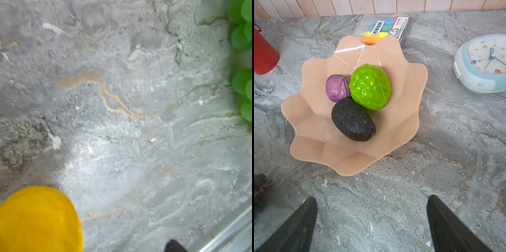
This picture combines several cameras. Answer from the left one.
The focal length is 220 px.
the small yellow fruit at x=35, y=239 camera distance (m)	0.093
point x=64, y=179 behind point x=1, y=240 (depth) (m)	0.052
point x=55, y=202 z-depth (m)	0.113
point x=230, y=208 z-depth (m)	0.237
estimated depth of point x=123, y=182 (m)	0.171
